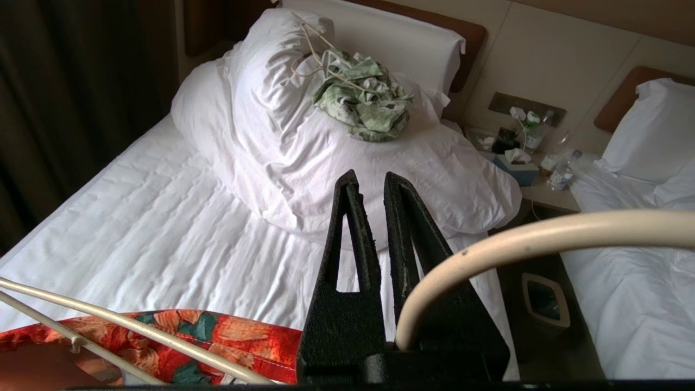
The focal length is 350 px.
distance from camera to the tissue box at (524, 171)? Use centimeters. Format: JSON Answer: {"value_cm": 146.4}
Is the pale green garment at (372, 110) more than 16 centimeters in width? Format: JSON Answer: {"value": true}
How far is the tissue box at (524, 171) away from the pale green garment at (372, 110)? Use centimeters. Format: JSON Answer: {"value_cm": 90.7}
